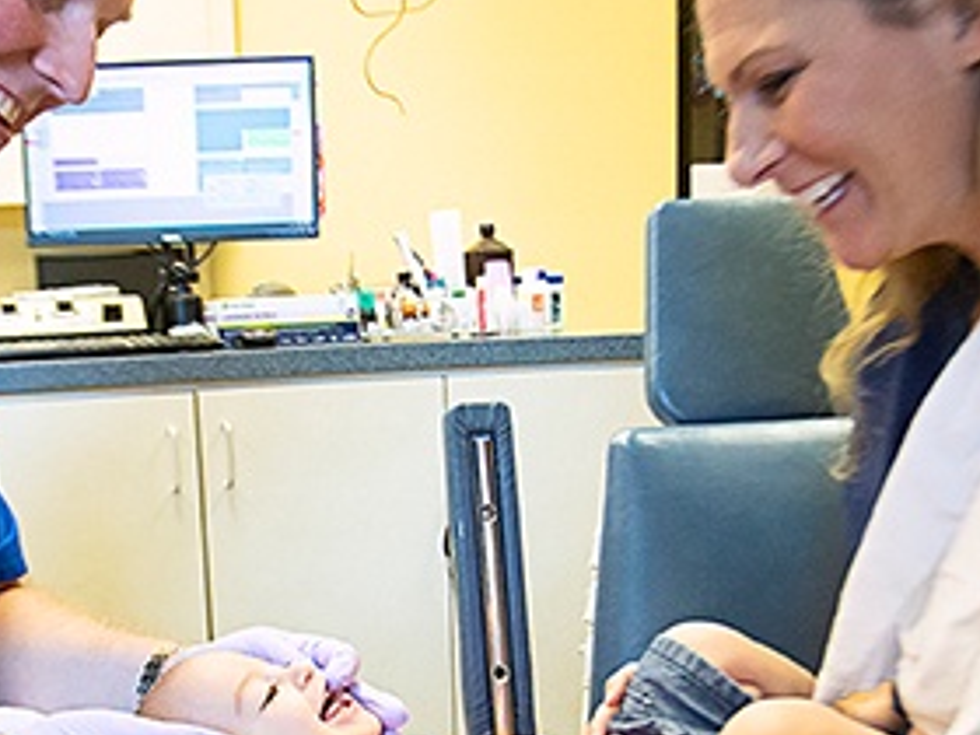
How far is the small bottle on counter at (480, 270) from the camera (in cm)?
288.5
